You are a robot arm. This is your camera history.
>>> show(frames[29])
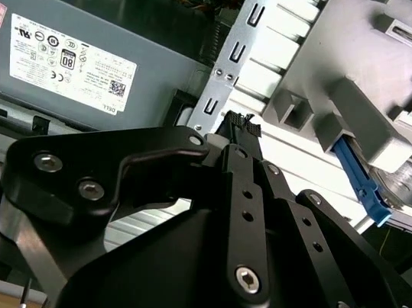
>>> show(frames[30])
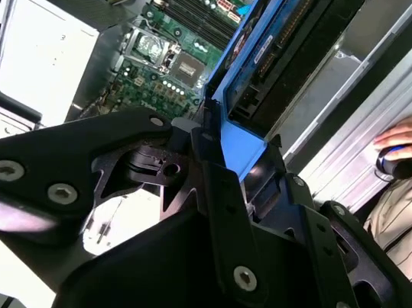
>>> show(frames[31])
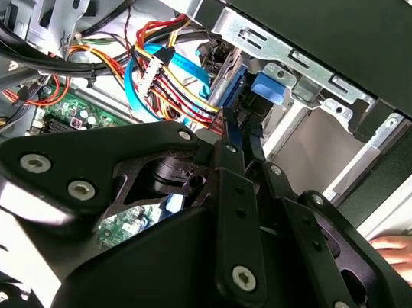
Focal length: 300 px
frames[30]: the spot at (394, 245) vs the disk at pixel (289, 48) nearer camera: The disk at pixel (289, 48).
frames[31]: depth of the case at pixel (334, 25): 12.3 cm.
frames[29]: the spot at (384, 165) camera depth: 24.0 cm.
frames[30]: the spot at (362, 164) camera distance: 53.0 cm.
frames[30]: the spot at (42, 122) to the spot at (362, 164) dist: 50.2 cm.
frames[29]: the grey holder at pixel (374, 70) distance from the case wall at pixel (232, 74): 23.8 cm.
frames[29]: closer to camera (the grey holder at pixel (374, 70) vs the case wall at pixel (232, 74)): The case wall.
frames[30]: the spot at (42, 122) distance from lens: 34.5 cm.
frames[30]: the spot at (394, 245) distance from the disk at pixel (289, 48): 72.3 cm.
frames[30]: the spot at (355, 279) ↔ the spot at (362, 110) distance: 45.0 cm.
